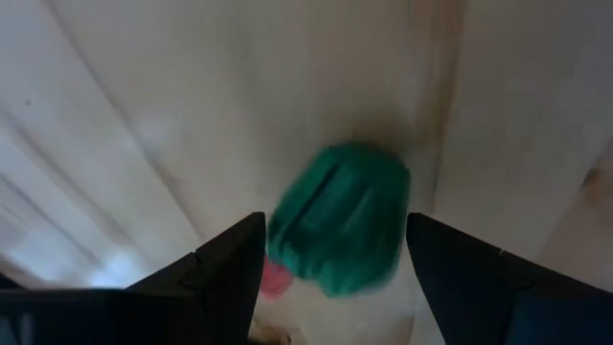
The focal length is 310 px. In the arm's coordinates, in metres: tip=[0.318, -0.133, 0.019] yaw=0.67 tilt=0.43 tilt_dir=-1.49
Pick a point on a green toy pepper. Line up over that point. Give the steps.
Green toy pepper: at (337, 230)
Spot straight below the gripper: (337, 228)
Offset right in the picture ~ 0.000 m
Offset up in the picture ~ -0.001 m
Picture right, in the arm's axes = (cos(yaw), sin(yaw)) = (cos(0.67), sin(0.67)) = (0.784, 0.621)
Picture up, in the arm's axes = (-sin(yaw), cos(yaw)) = (-0.621, 0.784)
Move = offset right * picture right + offset up * picture up = 0.000 * (0.784, 0.621) + (-0.001) * (-0.621, 0.784) = (0.001, -0.001) m
Goal = tip + move = (0.318, -0.133) + (0.001, -0.001) = (0.319, -0.134) m
Length of the move = sqrt(0.001**2 + (-0.001)**2) = 0.001 m
Already lined up (within 0.02 m)? 0.001 < 0.02, so yes
